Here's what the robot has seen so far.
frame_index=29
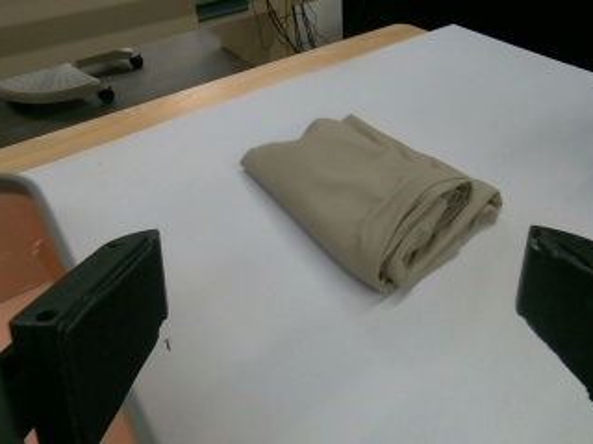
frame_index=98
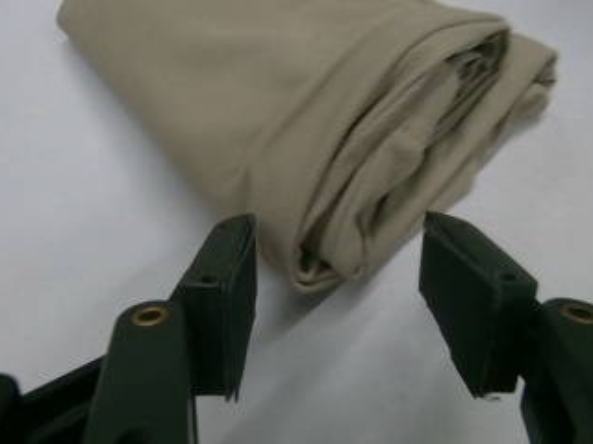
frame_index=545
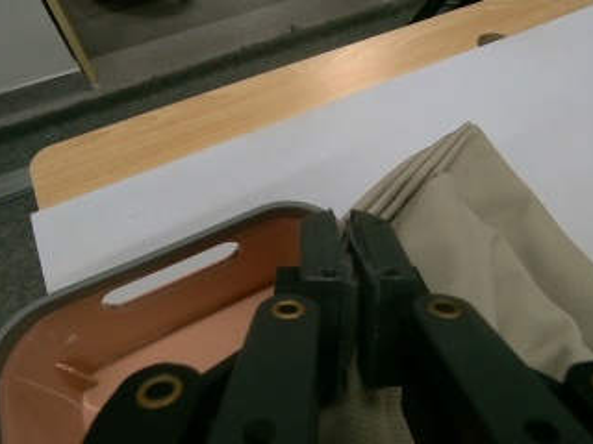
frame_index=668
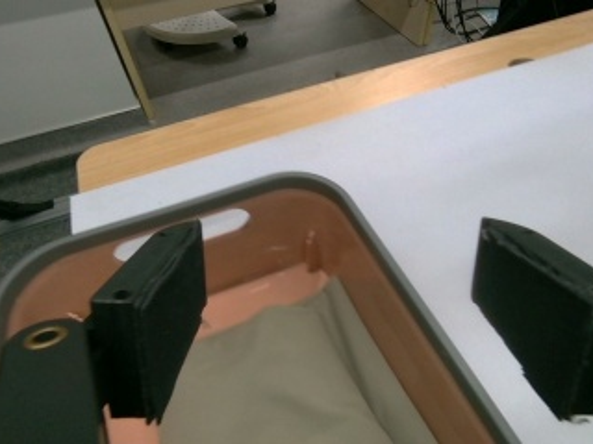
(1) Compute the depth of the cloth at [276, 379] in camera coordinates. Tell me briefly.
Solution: Estimated at 21.2 cm.
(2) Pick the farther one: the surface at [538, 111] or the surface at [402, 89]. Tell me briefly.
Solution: I think the surface at [402, 89].
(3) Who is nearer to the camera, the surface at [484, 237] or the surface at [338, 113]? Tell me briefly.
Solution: The surface at [484, 237] is the nearer one.
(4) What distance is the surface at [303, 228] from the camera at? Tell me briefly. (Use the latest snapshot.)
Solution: Approximately 27.4 cm.
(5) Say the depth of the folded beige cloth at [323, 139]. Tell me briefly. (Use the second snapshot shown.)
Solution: About 10.4 cm from the camera.
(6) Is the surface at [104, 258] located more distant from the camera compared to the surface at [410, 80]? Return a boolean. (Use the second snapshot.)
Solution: true
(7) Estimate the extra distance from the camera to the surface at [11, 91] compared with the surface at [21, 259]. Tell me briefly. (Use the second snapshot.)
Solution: 4.2 cm farther.
